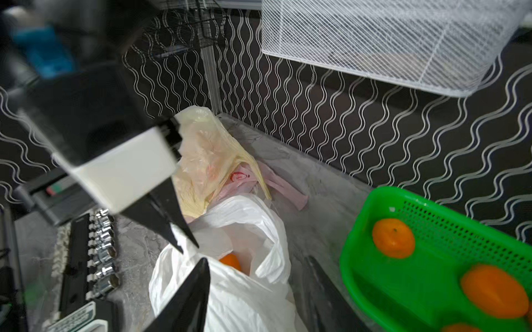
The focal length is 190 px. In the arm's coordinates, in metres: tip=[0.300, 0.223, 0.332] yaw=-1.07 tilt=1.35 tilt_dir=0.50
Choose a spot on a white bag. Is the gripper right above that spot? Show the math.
White bag: pixel (241, 302)
Spot straight below the gripper: (257, 314)
Offset right in the picture ≈ -0.013 m
Offset up in the picture ≈ 0.006 m
Picture right, in the arm's axes = (cos(yaw), sin(yaw)) = (cos(-1.07), sin(-1.07)) = (0.480, -0.877)
Picture up, in the arm's axes = (-sin(yaw), cos(yaw)) = (0.877, 0.480)
Move = offset right × picture right + offset up × picture up = -0.013 × (0.480, -0.877) + 0.006 × (0.877, 0.480) = (-0.001, 0.014) m
New position = tip + move = (0.300, 0.223) + (-0.001, 0.014) = (0.299, 0.237) m
Distance to move = √((-0.001)² + 0.014²) = 0.014 m
Lined up (within 0.02 m)? 0.014 < 0.02, so yes
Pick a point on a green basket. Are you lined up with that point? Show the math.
Green basket: pixel (407, 292)
Spot straight below the gripper: (257, 314)
Offset right in the picture ≈ 0.292 m
Offset up in the picture ≈ 0.092 m
Picture right, in the arm's axes = (cos(yaw), sin(yaw)) = (cos(-1.07), sin(-1.07)) = (0.480, -0.877)
Picture up, in the arm's axes = (-sin(yaw), cos(yaw)) = (0.877, 0.480)
Move = offset right × picture right + offset up × picture up = 0.292 × (0.480, -0.877) + 0.092 × (0.877, 0.480) = (0.221, -0.212) m
New position = tip + move = (0.300, 0.223) + (0.221, -0.212) = (0.521, 0.011) m
Distance to move = √(0.221² + (-0.212)²) = 0.306 m
Lined up (within 0.02 m)? 0.306 ≥ 0.02, so no
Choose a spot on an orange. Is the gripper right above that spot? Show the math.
Orange: pixel (394, 240)
Spot straight below the gripper: (257, 314)
Offset right in the picture ≈ 0.282 m
Offset up in the picture ≈ 0.164 m
Picture right, in the arm's axes = (cos(yaw), sin(yaw)) = (cos(-1.07), sin(-1.07)) = (0.480, -0.877)
Picture up, in the arm's axes = (-sin(yaw), cos(yaw)) = (0.877, 0.480)
Move = offset right × picture right + offset up × picture up = 0.282 × (0.480, -0.877) + 0.164 × (0.877, 0.480) = (0.279, -0.169) m
New position = tip + move = (0.300, 0.223) + (0.279, -0.169) = (0.579, 0.054) m
Distance to move = √(0.279² + (-0.169)²) = 0.326 m
Lined up (within 0.02 m)? 0.326 ≥ 0.02, so no
